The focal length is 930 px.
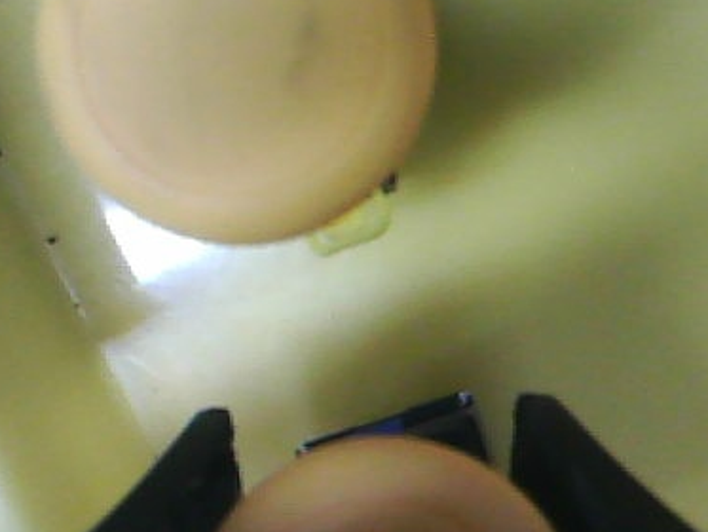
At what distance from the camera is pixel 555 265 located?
16.5cm

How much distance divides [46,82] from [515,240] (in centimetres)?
9.5

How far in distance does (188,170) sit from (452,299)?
8.5 cm

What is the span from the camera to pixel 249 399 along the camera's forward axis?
168 mm

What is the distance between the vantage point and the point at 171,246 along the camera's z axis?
16.6cm

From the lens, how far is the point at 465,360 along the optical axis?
0.167 metres

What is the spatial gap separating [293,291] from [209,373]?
0.021m

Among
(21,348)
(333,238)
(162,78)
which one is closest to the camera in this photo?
(162,78)

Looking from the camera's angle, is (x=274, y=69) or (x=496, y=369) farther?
(x=496, y=369)

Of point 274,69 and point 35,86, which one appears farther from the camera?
point 35,86

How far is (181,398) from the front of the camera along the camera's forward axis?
0.553 ft

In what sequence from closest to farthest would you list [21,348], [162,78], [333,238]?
1. [162,78]
2. [333,238]
3. [21,348]

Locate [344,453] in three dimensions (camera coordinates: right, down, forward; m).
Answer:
(-0.001, 0.018, 0.091)

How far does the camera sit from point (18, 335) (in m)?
0.153

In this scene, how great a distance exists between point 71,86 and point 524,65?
94 mm

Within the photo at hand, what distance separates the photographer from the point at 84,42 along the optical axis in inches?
3.48

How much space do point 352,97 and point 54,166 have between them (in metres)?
0.091

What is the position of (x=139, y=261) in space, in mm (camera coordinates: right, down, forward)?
(-38, -1, 166)

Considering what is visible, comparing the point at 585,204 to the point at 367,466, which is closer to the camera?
the point at 367,466

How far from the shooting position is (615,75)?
0.531ft

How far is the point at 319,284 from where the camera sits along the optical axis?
0.166m

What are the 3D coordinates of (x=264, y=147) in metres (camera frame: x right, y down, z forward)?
(-0.009, -0.011, 0.090)
